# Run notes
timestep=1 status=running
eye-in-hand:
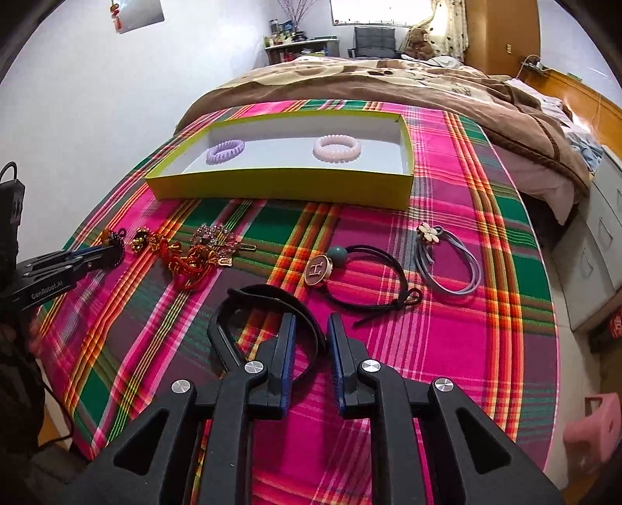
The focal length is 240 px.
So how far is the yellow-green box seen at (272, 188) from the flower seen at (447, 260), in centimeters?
14.6cm
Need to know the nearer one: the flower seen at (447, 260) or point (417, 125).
the flower seen at (447, 260)
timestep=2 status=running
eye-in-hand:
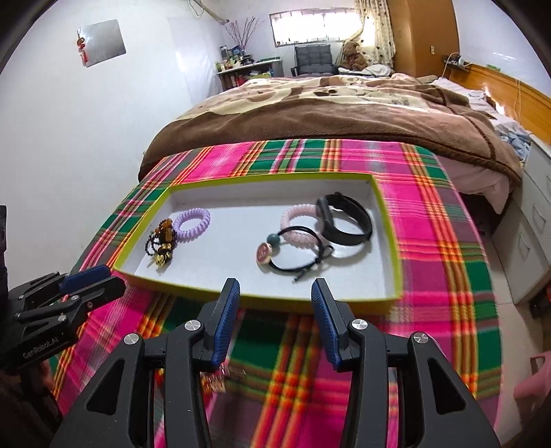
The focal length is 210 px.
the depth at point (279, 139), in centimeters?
65.6cm
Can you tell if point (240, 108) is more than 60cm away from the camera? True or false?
true
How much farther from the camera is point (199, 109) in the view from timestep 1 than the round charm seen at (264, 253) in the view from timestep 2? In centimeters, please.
55.0cm
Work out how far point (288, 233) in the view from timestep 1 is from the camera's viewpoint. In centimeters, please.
17.6cm
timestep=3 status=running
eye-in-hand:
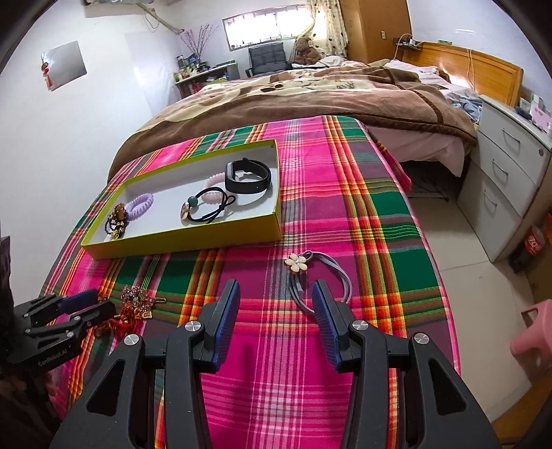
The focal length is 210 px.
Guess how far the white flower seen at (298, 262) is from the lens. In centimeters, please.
15.5cm
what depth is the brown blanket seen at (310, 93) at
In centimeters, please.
76.4cm
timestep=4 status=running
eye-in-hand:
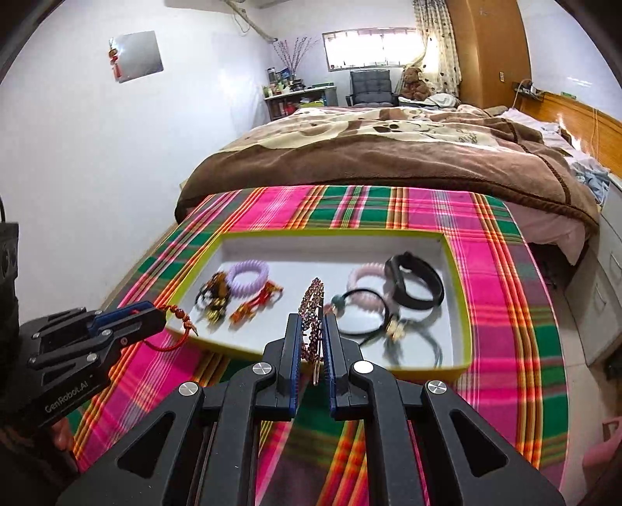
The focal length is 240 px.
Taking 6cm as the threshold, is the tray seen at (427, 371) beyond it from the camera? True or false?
true
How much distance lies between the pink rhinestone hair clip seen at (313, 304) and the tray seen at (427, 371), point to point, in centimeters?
9.1cm
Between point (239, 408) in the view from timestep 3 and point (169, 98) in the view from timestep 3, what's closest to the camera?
point (239, 408) in the view from timestep 3
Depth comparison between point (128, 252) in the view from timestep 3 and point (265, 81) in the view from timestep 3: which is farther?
point (265, 81) in the view from timestep 3
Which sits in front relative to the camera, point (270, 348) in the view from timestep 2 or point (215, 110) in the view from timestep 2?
point (270, 348) in the view from timestep 2
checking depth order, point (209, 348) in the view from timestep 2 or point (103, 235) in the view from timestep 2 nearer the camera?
point (209, 348) in the view from timestep 2
